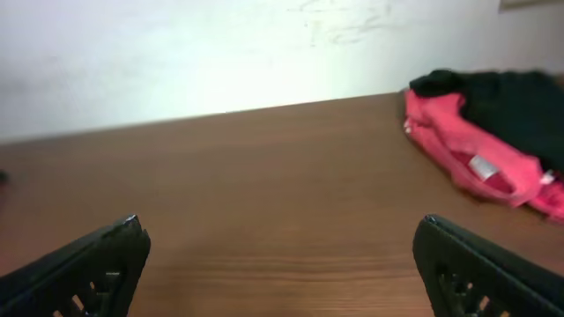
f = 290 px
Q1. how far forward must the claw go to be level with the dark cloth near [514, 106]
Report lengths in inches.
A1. About 10.4in along the axis.

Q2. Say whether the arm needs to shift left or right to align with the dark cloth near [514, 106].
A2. For the dark cloth near [514, 106], it's right.

